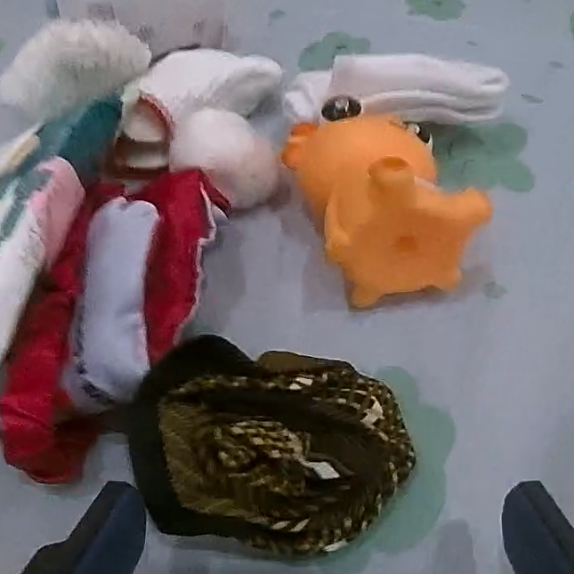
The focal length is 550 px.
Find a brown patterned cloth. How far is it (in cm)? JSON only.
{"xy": [281, 451], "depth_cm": 13.2}
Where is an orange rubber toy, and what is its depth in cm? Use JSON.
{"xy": [395, 234], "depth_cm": 15.5}
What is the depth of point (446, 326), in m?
0.18
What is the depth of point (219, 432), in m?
0.13
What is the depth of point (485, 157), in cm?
22.8
